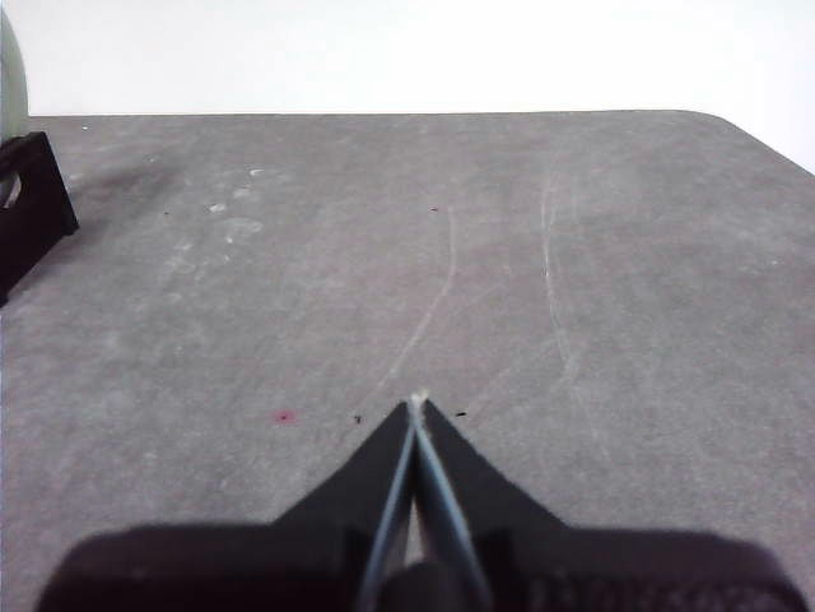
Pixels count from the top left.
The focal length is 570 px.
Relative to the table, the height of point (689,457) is 0.000 metres.
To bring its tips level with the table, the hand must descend 0.113 metres.
